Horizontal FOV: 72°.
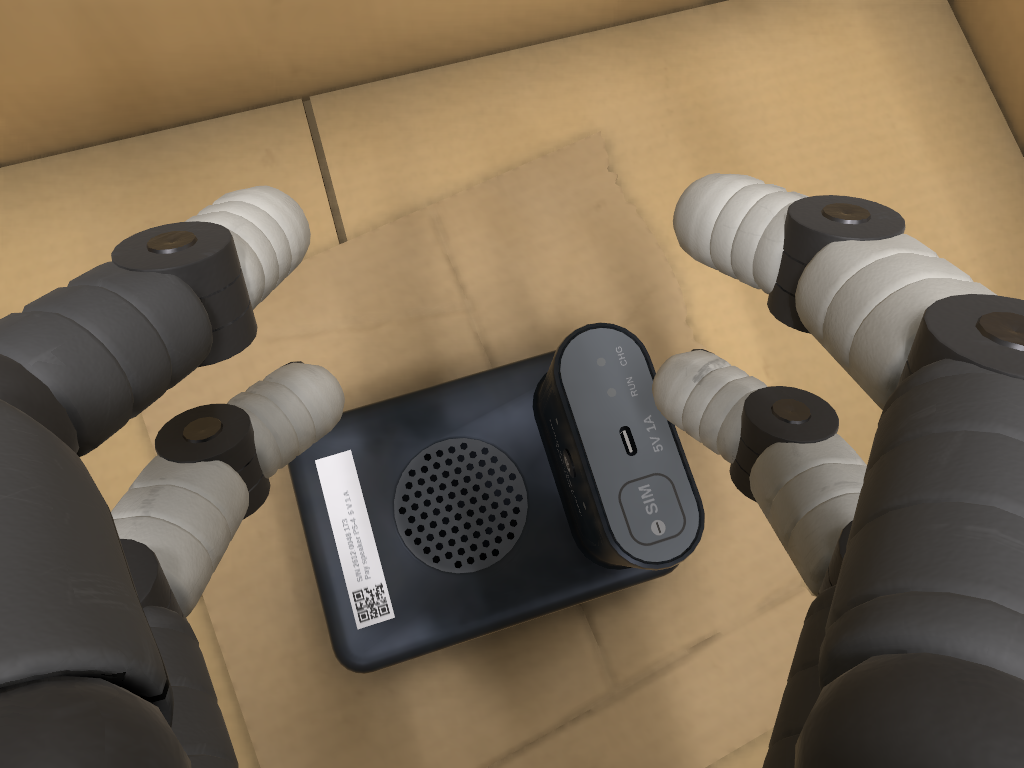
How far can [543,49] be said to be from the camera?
0.330 metres

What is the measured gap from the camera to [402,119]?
12.57 inches

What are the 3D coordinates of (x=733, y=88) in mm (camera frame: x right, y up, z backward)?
(104, 138, -330)

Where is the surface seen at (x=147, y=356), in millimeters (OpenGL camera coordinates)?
(-46, 3, -88)

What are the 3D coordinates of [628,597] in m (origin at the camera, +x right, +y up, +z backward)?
(0.045, -0.083, -0.275)

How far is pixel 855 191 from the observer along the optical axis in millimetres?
321

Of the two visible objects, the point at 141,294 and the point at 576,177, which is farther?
the point at 576,177

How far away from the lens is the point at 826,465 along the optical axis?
0.112 meters

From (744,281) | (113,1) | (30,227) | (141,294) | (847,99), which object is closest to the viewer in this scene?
(141,294)

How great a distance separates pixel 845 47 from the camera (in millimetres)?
338

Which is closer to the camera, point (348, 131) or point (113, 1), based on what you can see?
point (113, 1)

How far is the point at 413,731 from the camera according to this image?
261mm

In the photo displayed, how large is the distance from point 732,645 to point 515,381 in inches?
5.20

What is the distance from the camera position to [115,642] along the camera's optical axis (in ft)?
0.166

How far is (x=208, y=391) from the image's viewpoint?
0.935 feet

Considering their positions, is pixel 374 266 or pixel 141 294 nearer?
pixel 141 294

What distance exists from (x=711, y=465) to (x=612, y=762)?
0.119 metres

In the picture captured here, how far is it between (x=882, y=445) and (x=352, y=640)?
216 mm

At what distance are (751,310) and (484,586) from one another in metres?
0.164

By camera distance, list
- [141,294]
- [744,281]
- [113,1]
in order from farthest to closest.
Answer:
[113,1], [744,281], [141,294]

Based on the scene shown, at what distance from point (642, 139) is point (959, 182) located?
148 mm

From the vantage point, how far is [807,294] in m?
0.099

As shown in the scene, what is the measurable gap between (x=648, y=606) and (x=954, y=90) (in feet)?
0.925
